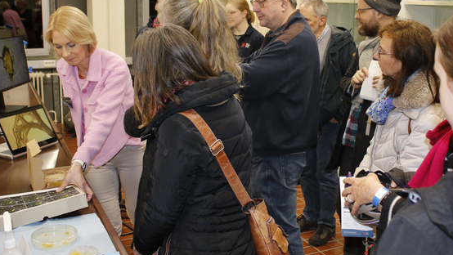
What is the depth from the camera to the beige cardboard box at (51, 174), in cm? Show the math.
Opposite edges: (33, 139), (33, 191)
Physical span across the line of sight ~ 21.4 cm
Span in pixels = 191 - 139 = 52 px
Focal length ~ 450 px
Depth = focal length * physical span / span in pixels = 450 * 21.4 / 52 = 185.2 cm
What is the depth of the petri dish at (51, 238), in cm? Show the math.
Opposite edges: (30, 238), (77, 235)
Physical span across the line of sight ~ 15.2 cm
Span in pixels = sqrt((77 - 30)**2 + (238 - 235)**2) = 47 px
Depth = focal length * physical span / span in pixels = 450 * 15.2 / 47 = 145.5 cm
